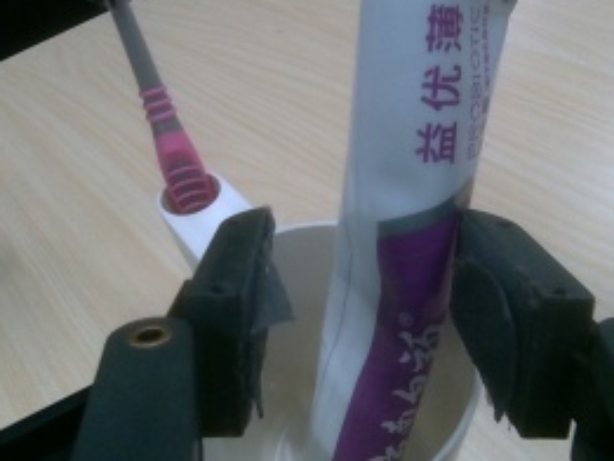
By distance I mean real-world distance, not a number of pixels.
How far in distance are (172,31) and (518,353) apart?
0.452 m

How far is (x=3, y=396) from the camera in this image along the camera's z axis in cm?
23.9

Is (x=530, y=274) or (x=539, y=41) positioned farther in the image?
(x=539, y=41)

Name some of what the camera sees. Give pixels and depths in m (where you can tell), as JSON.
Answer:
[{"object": "toothpaste tube", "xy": [419, 168]}, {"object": "pink-handled toothbrush", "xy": [154, 109], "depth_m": 0.148}]

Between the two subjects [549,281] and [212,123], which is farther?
[212,123]

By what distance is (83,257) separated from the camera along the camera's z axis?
28.9cm

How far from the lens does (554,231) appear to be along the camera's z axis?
0.828ft

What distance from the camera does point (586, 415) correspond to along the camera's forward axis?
0.068 m

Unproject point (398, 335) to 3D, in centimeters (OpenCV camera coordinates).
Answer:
(1.7, 1.9, 9.4)

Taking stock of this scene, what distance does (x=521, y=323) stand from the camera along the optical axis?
0.072 metres

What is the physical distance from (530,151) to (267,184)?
15.5 centimetres

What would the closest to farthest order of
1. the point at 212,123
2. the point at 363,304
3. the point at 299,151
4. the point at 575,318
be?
the point at 575,318, the point at 363,304, the point at 299,151, the point at 212,123

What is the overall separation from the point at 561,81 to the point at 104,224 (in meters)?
0.303

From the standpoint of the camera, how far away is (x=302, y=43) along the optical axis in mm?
409

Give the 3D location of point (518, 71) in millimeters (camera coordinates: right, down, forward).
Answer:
(145, -109, 343)

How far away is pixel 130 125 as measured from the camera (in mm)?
367

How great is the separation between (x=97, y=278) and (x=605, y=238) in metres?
0.260

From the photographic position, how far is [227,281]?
0.076 metres
